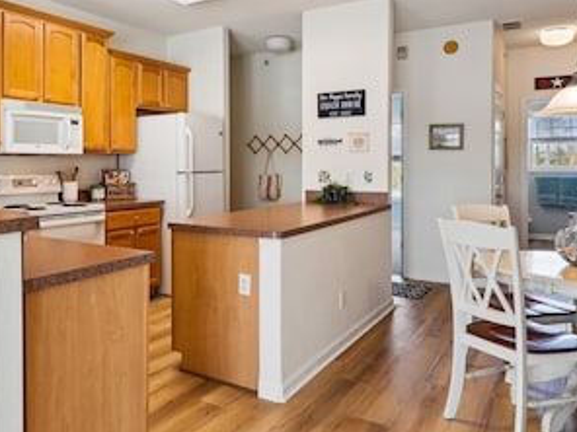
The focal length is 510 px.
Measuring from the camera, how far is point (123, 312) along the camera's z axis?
176cm

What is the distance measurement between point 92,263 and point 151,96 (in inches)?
138

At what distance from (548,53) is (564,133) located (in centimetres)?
104

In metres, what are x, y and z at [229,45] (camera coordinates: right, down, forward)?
(-0.67, -1.87, 5.39)

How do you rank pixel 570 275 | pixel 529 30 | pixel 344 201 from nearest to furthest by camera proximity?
1. pixel 570 275
2. pixel 344 201
3. pixel 529 30

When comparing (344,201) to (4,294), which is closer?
(4,294)

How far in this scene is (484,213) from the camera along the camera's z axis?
3581 mm

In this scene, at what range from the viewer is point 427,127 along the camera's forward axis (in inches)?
222

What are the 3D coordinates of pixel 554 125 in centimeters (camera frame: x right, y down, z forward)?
(325, -122, 732)

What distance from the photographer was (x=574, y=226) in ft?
9.50

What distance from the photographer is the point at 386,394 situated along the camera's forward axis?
9.83 ft

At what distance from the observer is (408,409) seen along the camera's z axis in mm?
2832

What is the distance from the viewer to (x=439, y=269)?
5.63 m

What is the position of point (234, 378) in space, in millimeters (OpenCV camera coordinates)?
(-329, 885, 2900)

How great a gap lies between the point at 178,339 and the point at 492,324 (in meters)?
1.64

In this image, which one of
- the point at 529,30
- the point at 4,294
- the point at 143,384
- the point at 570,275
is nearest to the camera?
the point at 4,294

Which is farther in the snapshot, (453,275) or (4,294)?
(453,275)

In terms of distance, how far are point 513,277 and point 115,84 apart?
349cm

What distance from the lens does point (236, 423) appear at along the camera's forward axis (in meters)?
2.53

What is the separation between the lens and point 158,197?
4718mm

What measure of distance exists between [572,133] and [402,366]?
525 centimetres

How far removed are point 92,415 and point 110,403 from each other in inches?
3.1
